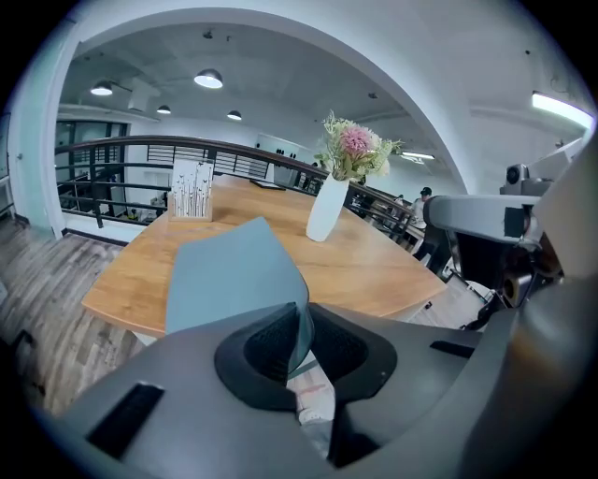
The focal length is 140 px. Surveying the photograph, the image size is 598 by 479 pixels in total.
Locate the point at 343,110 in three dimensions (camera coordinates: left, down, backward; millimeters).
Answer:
(-1398, -4024, -3506)

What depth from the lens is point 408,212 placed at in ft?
5.771

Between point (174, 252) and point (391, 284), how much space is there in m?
0.476

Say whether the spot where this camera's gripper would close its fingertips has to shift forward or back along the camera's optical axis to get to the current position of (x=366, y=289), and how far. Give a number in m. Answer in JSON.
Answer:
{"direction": "forward", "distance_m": 0.164}

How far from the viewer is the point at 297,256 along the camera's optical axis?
1.004 feet

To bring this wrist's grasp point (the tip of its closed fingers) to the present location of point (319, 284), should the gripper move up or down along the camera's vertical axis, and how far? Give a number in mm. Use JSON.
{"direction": "down", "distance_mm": 34}

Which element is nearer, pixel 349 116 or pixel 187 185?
pixel 187 185

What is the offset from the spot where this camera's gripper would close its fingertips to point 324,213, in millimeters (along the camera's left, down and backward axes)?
(-60, -116, -263)

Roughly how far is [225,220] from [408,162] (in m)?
6.892

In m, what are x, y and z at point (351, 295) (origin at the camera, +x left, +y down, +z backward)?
(-0.098, 0.110, -0.246)

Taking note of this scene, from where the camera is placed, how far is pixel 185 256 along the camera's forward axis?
183mm

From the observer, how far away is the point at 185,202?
0.877 feet

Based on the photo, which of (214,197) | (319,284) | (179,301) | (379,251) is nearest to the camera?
(179,301)

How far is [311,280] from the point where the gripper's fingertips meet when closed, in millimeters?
145

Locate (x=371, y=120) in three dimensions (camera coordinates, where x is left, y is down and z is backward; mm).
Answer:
(-2226, -3620, -3352)

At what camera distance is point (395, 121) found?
2816 mm

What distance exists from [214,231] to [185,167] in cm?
16.0

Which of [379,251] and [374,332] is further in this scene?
[379,251]

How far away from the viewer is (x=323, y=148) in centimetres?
29.5

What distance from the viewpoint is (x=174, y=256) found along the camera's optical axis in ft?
0.599

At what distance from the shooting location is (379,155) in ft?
0.805

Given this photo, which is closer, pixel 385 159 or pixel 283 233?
pixel 385 159

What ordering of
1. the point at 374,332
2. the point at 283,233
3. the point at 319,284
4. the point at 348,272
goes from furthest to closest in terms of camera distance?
1. the point at 283,233
2. the point at 348,272
3. the point at 319,284
4. the point at 374,332

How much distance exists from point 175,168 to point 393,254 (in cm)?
76.7

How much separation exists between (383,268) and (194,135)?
22.049 feet

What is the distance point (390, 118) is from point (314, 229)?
4796mm

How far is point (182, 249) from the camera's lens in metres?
0.200
